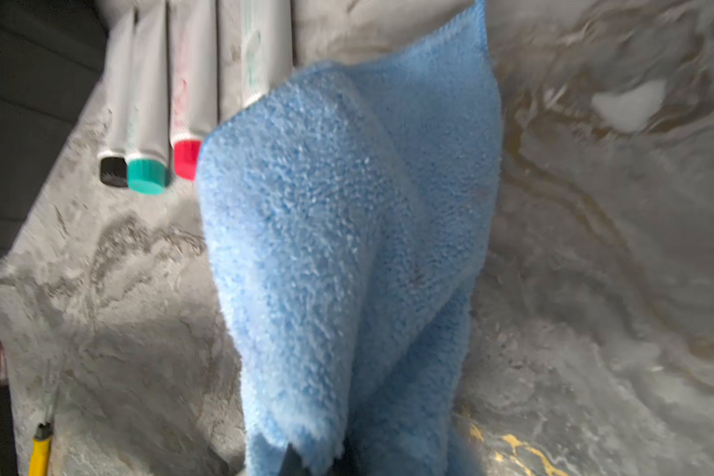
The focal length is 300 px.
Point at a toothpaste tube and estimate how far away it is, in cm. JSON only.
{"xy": [195, 17], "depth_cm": 23.6}
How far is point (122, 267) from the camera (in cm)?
31.3
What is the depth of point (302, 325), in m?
0.08
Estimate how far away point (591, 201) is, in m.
0.13
